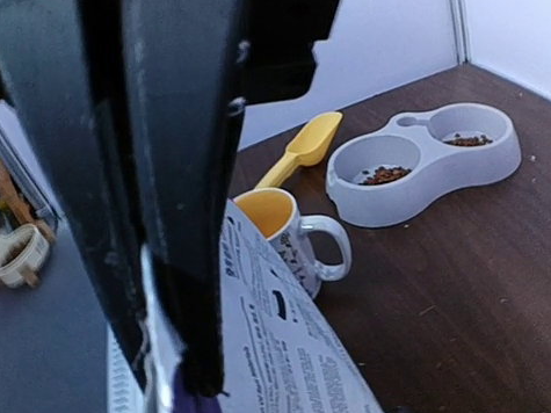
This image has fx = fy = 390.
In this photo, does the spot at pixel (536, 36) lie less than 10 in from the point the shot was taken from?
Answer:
No.
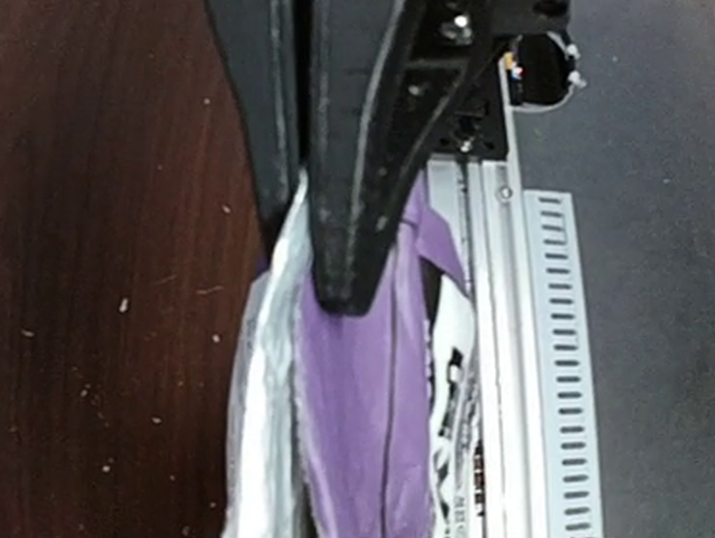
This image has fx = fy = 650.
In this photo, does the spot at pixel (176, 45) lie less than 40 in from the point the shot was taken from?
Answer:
Yes.
